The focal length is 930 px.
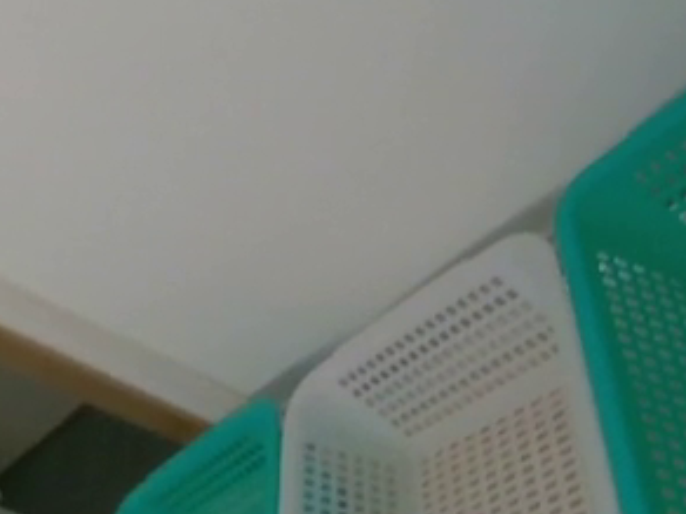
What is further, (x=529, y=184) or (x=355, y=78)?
(x=529, y=184)

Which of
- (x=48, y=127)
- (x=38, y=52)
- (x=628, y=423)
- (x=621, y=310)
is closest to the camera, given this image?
(x=628, y=423)

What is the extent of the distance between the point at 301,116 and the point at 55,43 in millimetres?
187

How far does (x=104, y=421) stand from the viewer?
3384 mm

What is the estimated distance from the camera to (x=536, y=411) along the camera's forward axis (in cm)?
68.7

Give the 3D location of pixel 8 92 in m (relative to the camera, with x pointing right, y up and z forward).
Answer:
(-0.251, 0.124, 0.665)

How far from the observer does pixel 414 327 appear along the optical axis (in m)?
0.692

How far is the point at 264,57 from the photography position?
2.126 feet

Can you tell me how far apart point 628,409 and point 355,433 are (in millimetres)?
286

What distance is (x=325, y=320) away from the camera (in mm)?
878

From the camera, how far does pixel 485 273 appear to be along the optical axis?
65.3cm

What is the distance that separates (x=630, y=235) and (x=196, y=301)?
1.312 ft

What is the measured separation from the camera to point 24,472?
148.66 inches

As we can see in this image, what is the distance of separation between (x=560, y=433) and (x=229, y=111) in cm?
32.3

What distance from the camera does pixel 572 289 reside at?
1.877 ft

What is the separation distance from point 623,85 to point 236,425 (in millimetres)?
410

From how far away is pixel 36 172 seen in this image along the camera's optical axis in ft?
2.389

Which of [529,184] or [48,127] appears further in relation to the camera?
[529,184]

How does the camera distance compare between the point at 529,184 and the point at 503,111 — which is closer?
the point at 503,111

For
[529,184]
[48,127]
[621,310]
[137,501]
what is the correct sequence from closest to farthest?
[621,310] < [48,127] < [529,184] < [137,501]

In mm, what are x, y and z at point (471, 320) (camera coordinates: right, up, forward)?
(87, -45, 680)

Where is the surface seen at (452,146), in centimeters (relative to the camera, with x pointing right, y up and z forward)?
(7.9, 8.3, 71.7)

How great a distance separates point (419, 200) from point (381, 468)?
21.4 cm
